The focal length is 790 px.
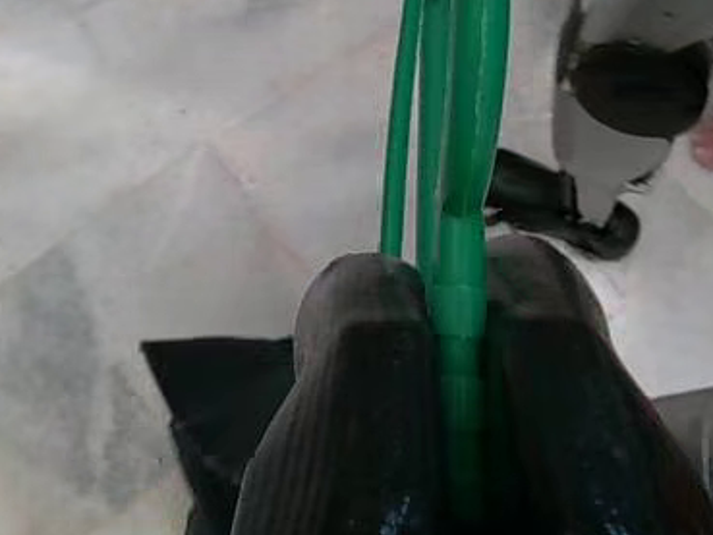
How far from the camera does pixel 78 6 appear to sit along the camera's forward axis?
793 mm

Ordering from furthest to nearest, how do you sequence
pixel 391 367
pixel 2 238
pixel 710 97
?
pixel 2 238 > pixel 710 97 > pixel 391 367

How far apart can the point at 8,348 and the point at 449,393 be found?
0.761 meters

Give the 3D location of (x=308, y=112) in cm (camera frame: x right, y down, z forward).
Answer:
(-4.9, -15.8, 79.0)

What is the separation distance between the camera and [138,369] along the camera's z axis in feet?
2.472

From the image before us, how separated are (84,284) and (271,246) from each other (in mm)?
183

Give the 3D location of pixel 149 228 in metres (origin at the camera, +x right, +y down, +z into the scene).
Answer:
(-0.202, -0.038, 0.768)

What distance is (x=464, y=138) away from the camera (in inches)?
2.79

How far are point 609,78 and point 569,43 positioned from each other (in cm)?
4.7

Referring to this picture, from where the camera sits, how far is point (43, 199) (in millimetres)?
767

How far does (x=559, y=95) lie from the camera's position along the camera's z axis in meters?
0.493

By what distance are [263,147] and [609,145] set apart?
1.267 ft

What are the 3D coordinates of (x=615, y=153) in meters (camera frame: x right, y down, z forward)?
(0.172, -0.076, 0.510)

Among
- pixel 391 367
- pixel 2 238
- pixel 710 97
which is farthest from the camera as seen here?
pixel 2 238

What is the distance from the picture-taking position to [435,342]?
0.072 m

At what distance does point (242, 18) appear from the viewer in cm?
79.9

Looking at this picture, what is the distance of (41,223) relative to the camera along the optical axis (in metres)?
0.764

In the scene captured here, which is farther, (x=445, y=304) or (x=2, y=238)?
(x=2, y=238)

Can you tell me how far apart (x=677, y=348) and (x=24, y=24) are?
0.743m

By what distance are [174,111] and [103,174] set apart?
0.310 feet

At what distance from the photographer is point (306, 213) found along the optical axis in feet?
2.552

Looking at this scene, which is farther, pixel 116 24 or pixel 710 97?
pixel 116 24

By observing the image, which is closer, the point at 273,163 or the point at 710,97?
the point at 710,97
